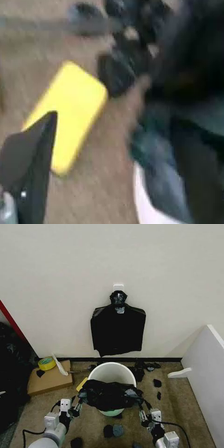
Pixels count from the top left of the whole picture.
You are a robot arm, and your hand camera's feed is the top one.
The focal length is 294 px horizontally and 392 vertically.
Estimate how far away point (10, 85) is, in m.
0.406
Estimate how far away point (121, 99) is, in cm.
42.6
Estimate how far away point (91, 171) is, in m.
0.378
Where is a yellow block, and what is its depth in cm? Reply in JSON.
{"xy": [68, 115], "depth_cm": 37.3}
